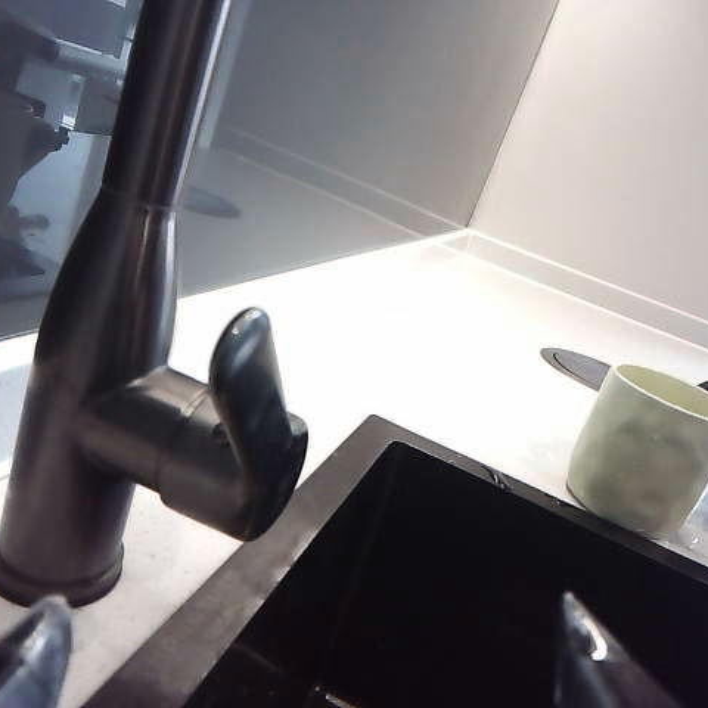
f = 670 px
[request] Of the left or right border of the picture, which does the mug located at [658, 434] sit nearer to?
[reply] right
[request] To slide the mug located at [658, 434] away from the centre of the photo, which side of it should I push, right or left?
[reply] left
